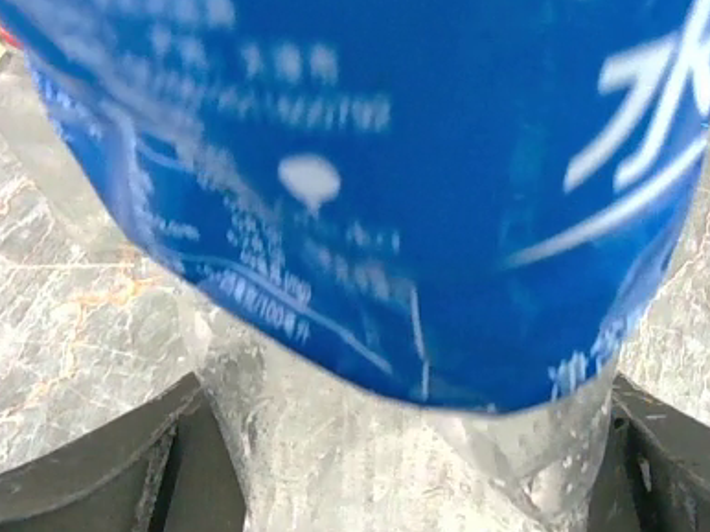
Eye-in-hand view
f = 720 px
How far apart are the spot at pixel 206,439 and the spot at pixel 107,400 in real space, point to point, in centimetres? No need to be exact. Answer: 26
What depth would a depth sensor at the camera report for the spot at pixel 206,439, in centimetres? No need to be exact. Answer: 11
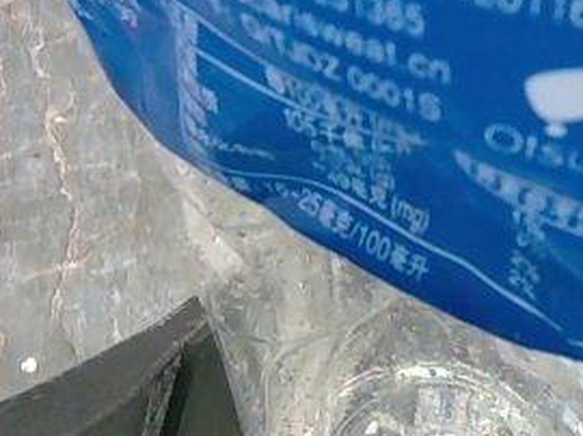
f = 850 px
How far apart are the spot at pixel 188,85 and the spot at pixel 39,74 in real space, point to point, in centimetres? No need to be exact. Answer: 50
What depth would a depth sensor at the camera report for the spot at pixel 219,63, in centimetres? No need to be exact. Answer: 7
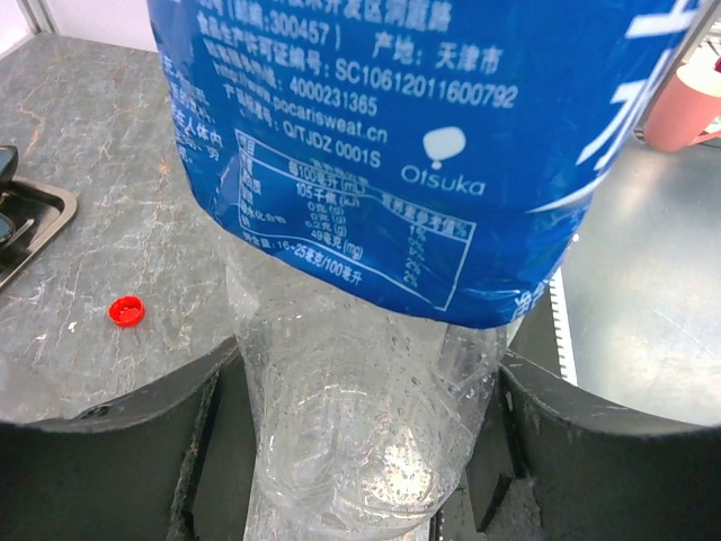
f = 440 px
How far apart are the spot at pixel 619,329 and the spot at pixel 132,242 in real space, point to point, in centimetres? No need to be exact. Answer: 53
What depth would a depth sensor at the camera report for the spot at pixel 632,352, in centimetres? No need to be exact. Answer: 45
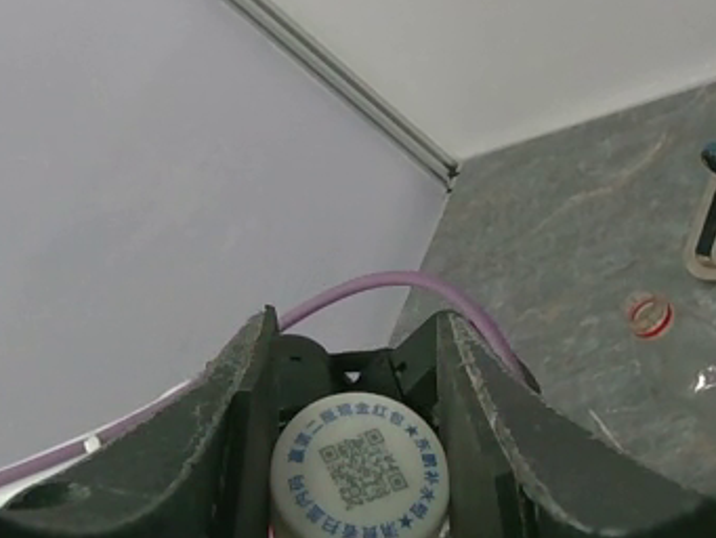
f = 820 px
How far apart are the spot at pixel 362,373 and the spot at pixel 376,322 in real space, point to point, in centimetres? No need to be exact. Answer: 64
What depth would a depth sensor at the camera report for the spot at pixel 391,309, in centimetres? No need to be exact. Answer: 113
